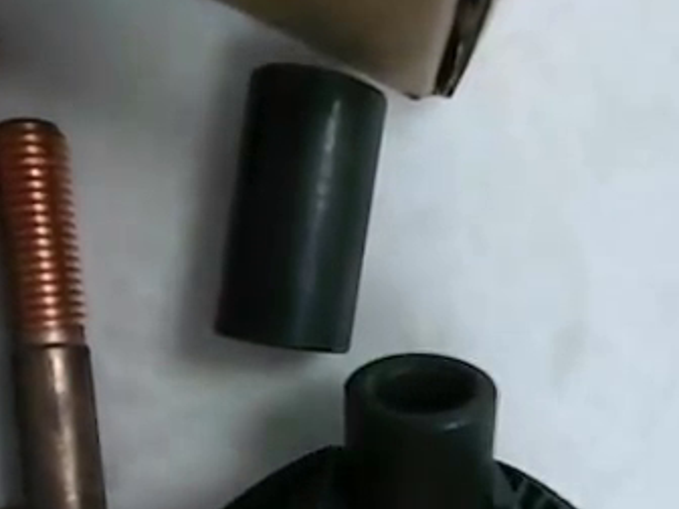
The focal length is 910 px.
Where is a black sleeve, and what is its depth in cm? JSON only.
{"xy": [423, 437], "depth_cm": 10.7}
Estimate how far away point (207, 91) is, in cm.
12.6
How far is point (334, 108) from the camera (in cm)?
11.6
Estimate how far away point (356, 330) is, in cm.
13.1
